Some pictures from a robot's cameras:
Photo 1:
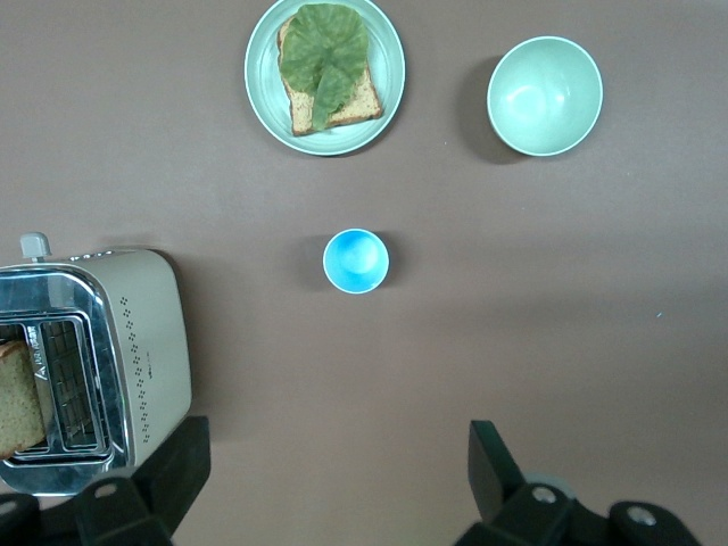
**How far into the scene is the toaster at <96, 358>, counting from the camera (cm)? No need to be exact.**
44 centimeters.

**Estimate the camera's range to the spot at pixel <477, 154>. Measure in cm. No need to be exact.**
58 centimeters.

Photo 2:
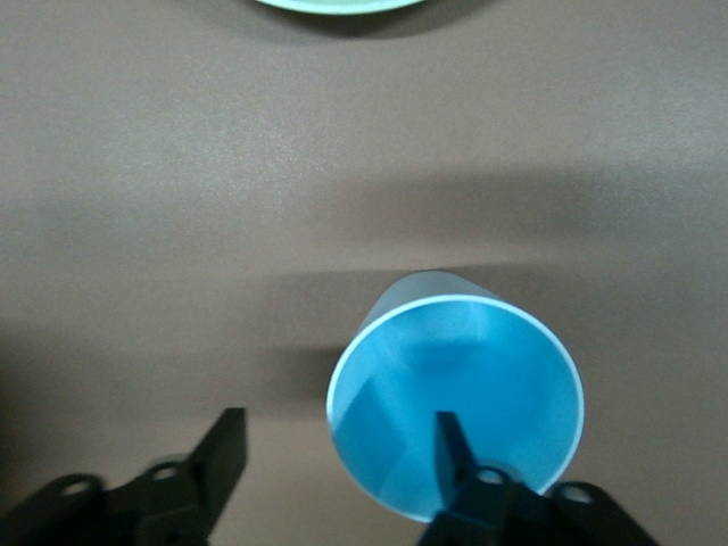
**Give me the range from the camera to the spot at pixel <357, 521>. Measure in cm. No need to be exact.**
24 centimeters.

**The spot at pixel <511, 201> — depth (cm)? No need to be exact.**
20 centimeters.

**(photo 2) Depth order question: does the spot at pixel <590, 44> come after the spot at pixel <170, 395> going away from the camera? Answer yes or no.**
No.

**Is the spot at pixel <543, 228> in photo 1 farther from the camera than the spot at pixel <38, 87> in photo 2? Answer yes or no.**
Yes.

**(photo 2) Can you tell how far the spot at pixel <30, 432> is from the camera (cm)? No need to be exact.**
24 centimeters.

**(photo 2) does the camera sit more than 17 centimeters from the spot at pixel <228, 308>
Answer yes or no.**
Yes.

